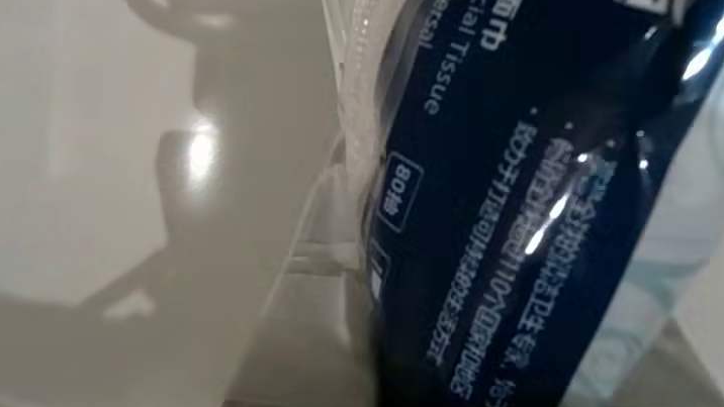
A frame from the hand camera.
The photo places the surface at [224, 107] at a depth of 195 mm.
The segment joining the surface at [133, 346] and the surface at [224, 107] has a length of 99 mm.
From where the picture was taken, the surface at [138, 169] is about 210 mm away.
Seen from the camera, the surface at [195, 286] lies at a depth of 222 mm.
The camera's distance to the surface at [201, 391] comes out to 239 mm.
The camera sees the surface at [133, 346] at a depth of 239 mm.
